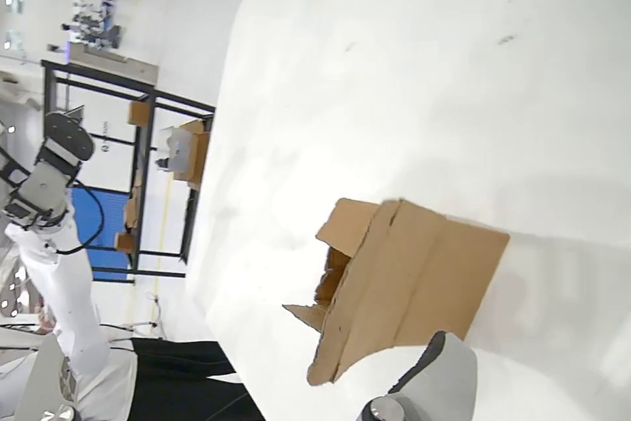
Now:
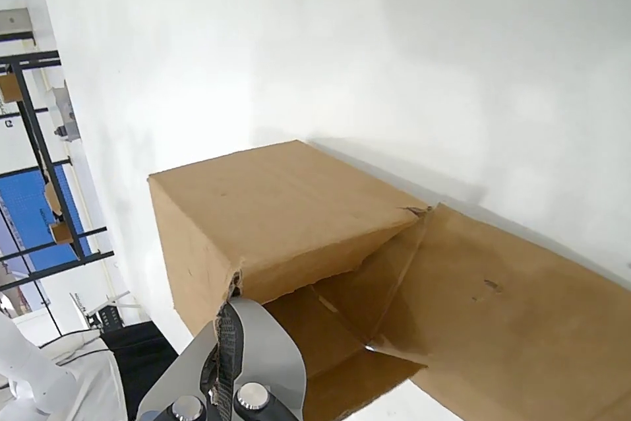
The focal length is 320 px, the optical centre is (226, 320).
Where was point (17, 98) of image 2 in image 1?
[140, 123]
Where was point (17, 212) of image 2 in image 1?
[78, 218]
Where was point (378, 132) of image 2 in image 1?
[513, 152]
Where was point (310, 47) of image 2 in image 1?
[475, 103]
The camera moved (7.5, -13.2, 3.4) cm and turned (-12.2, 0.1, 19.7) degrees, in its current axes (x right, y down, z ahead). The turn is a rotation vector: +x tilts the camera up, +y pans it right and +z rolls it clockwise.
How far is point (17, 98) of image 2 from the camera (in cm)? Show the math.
Same point in image 1: (140, 123)
Lens distortion: too large to triangulate
Depth by eye ~ 116.6 cm
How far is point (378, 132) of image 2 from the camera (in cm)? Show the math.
Same point in image 1: (513, 152)
Lens distortion: too large to triangulate
Depth by eye ~ 12.3 cm
